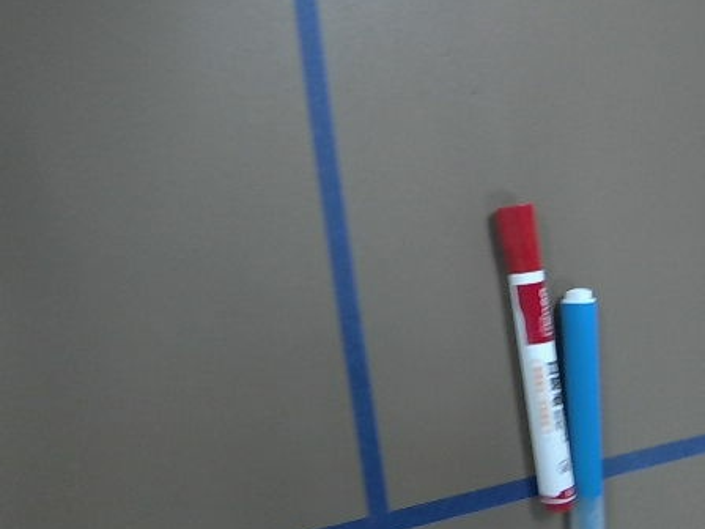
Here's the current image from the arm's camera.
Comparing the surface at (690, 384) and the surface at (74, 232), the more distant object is the surface at (690, 384).
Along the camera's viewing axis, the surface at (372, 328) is 31.7 cm out.
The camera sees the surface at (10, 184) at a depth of 27.1 cm.
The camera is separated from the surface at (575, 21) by 35.0 cm.
